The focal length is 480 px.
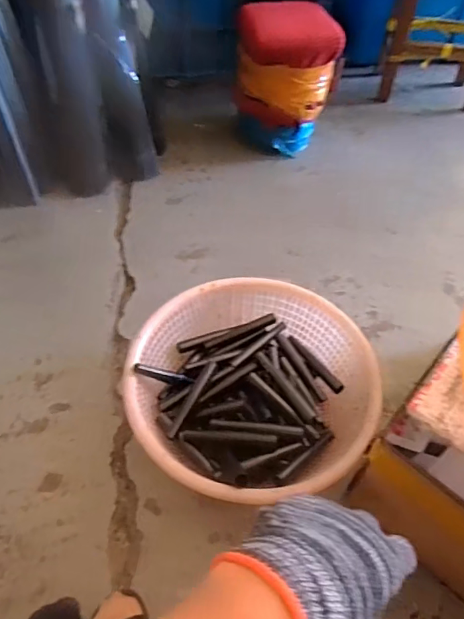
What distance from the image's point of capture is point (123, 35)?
113.1cm

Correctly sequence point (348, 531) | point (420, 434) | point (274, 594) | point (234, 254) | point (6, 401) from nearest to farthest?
point (274, 594) < point (348, 531) < point (420, 434) < point (6, 401) < point (234, 254)

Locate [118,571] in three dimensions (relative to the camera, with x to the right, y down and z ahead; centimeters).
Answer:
(-16.7, 38.6, 71.2)

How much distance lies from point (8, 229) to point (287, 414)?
0.770 meters

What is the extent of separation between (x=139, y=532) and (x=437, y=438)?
1.530ft

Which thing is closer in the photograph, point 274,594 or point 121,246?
point 274,594

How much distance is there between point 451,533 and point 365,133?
3.650 ft

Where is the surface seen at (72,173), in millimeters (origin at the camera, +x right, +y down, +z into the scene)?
(-398, -338, 1207)

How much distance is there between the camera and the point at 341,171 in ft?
4.213

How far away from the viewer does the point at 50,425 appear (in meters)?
0.841

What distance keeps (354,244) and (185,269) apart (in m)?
0.404

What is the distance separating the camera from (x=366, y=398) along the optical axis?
0.785 m

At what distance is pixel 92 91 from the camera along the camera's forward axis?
1164mm

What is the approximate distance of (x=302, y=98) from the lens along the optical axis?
1.243 meters

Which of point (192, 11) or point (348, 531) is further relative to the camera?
point (192, 11)

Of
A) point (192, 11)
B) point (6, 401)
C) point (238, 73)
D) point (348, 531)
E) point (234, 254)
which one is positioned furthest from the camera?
point (192, 11)

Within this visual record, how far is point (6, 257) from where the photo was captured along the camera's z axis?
1075 millimetres

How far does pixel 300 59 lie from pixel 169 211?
48.9cm

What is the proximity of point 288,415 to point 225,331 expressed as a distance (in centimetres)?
19.7

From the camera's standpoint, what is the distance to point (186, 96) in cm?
157.1

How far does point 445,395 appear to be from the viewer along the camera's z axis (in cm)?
57.2

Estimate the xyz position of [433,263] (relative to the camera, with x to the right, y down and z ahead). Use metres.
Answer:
(0.478, -0.109, 1.144)

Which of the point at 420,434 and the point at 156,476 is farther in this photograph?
the point at 156,476
